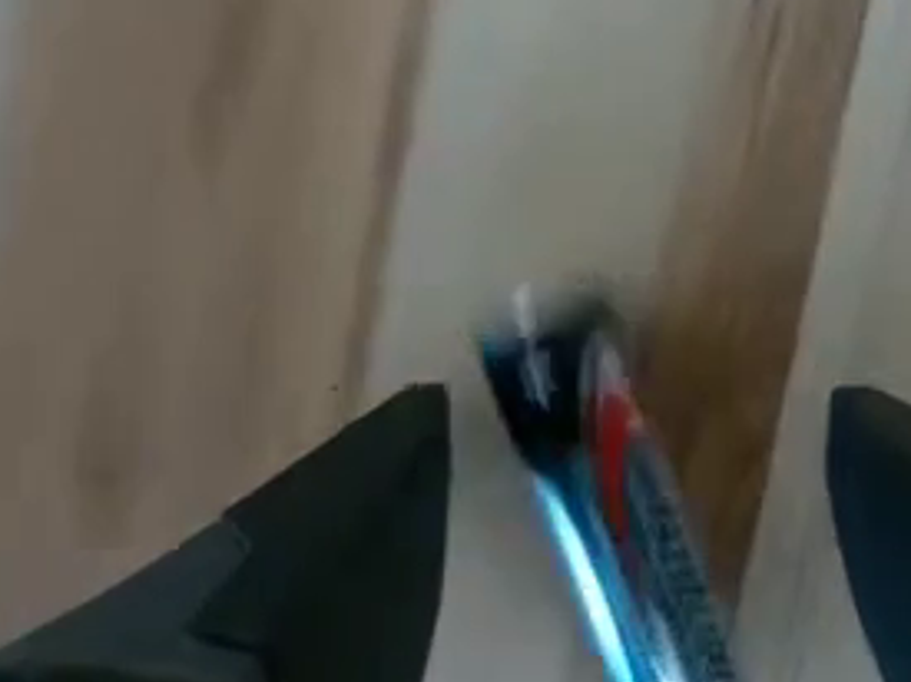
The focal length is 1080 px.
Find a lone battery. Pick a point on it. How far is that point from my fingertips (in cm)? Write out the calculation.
Where the fingertips would meet: pixel (656, 443), depth ≈ 11.0 cm
Lone battery: pixel (617, 594), depth ≈ 10.3 cm
Forward = object depth − fingertip depth = 10.3 − 11.0 = -0.7 cm
Right of the fingertips ≈ -0.4 cm
Down from the fingertips ≈ 1.4 cm
Straight-line distance = √(forward² + right² + down²) = √((-0.7)² + (-0.4)² + 1.4²) = 1.6 cm
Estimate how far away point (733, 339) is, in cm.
11.4
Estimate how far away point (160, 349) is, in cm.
11.2
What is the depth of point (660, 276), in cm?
11.3
